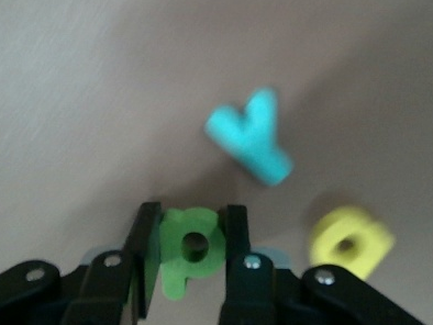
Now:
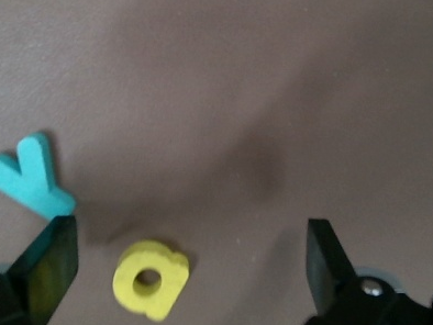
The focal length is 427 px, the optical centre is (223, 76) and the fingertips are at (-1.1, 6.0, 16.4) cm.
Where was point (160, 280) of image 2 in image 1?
[361, 246]
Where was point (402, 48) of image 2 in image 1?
out of view
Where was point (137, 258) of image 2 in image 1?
[340, 224]
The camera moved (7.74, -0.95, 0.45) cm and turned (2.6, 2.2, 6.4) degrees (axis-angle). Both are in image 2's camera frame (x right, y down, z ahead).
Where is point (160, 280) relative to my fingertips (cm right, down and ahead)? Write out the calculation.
In image 1: (361, 246)
Lens distortion: small
Without the rotation = (361, 246) rotated by (-2.6, -2.2, -6.4) degrees = (365, 251)
Parallax in x = 365 − 160 = 205 px
Pixels from centre = 365 − 223 = 142 px
Depth = (focal length × move right − pixels from centre × move ahead) / parallax = (427 × 7.74 − 142 × 0.45) / 205 = (3304.98 − 63.9) / 205 = 3241.08 / 205 = 15.8 cm
Right of the camera = (x − centre x) × depth / focal length = (160 − 223) × 15.8 / 427 = -2.3 cm
Down from the camera = (y − centre y) × depth / focal length = (280 − 76) × 15.8 / 427 = 7.5 cm
From the fingertips = (right, down, depth) − fingertips = (-2.3, 7.5, 15.8) − (-1.1, 6.0, 16.4) = (-1.2, 1.5, -0.6) cm
Between the fingers? maybe
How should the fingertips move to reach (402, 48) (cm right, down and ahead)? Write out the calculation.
In image 1: out of view, so can't triangulate
Depth by eye ≈ 16.0 cm
Right of the camera = (x − centre x) × depth / focal length = (402 − 223) × 16.0 / 427 = 6.7 cm
Down from the camera = (y − centre y) × depth / focal length = (48 − 76) × 16.0 / 427 = -1.0 cm
From the fingertips = (right, down, depth) − fingertips = (6.7, -1.0, 16.0) − (-1.1, 6.0, 16.4) = (7.8, -7.0, -0.4) cm
Between the fingers? no
